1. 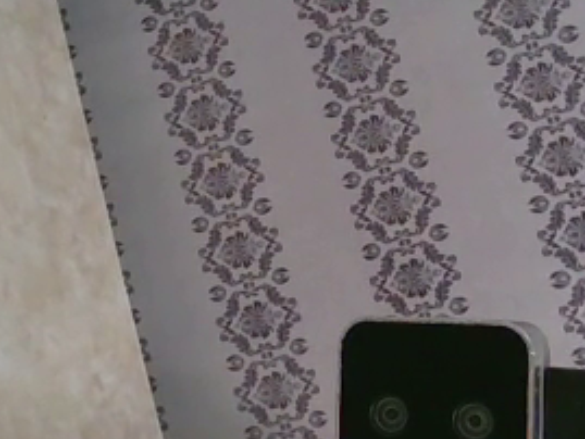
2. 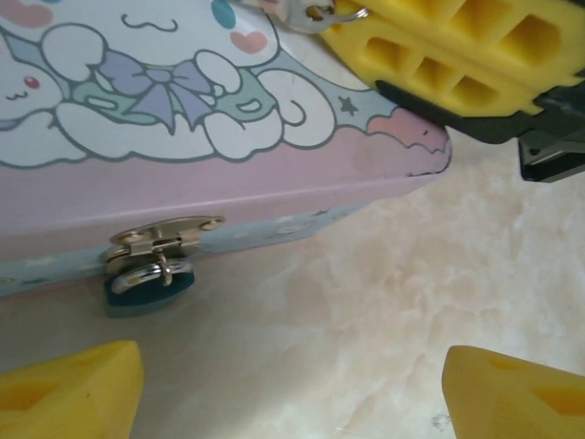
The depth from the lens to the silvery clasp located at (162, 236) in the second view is 84 millimetres.
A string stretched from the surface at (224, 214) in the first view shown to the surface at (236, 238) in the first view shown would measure 22 millimetres.
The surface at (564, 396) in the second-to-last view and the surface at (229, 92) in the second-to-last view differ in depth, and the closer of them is the surface at (564, 396) in the second-to-last view.
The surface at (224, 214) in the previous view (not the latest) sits 714 millimetres from the camera.
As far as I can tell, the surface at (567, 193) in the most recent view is 309 millimetres from the camera.
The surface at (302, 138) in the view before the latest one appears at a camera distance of 704 millimetres.
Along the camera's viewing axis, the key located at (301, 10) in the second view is 85 millimetres out.
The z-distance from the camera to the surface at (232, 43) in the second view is 83 millimetres.
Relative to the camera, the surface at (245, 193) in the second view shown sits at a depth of 74 millimetres.
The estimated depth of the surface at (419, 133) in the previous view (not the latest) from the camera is 683 millimetres.
